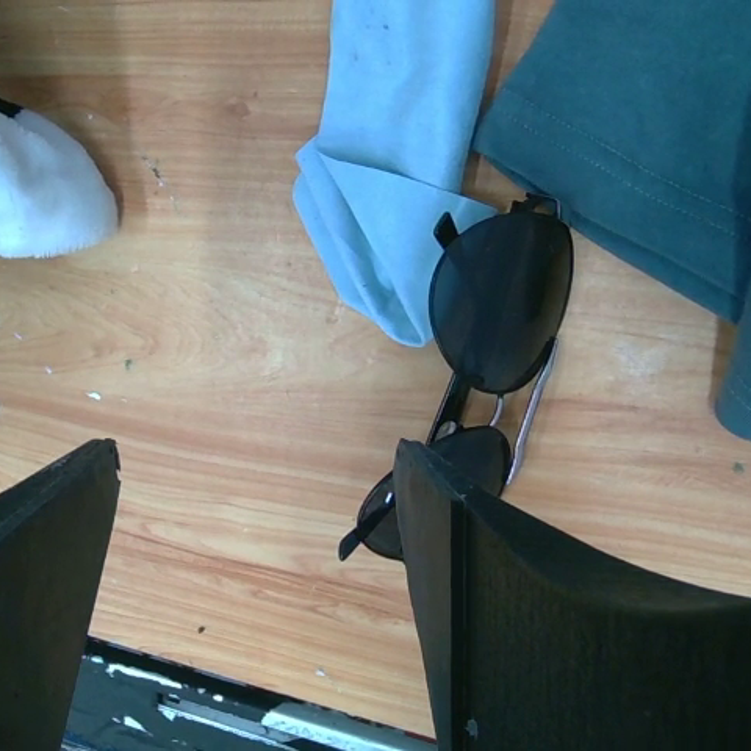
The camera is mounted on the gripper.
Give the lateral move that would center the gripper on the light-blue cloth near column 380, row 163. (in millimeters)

right by 39

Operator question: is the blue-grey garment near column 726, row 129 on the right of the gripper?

yes

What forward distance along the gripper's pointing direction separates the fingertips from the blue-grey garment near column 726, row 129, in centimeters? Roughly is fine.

10

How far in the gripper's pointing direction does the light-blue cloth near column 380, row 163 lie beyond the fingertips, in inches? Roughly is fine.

5

